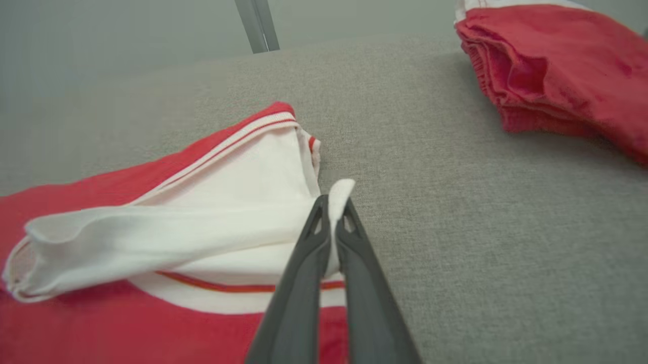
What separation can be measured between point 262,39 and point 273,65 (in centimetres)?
39.5

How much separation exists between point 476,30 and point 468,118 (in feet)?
0.238

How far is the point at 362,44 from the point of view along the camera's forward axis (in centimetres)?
30.4

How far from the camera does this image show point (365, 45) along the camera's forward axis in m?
0.301

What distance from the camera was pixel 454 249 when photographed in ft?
0.420

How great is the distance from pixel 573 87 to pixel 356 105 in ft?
0.452

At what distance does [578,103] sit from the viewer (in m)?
0.123

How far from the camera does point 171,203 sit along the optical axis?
0.525ft

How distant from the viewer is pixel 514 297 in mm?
112

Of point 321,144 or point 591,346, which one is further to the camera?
point 321,144

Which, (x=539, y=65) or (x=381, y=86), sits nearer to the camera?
(x=539, y=65)

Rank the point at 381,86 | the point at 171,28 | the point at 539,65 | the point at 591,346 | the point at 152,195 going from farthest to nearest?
the point at 171,28 → the point at 381,86 → the point at 152,195 → the point at 539,65 → the point at 591,346

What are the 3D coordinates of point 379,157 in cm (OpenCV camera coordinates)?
(3.9, -1.6, 17.2)

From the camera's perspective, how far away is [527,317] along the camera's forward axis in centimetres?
10.7

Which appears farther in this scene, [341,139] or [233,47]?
[233,47]

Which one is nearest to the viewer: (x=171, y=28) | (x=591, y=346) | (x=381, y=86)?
(x=591, y=346)

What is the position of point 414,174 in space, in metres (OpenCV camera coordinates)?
(0.059, -0.004, 0.160)

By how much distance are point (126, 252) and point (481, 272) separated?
18.5 cm

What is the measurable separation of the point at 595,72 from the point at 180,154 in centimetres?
29.6

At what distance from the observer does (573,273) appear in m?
0.114

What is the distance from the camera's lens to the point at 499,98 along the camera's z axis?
0.505 feet

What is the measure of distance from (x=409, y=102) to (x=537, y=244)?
0.135 m

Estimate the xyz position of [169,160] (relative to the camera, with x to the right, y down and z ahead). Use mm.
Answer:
(-118, -16, 189)
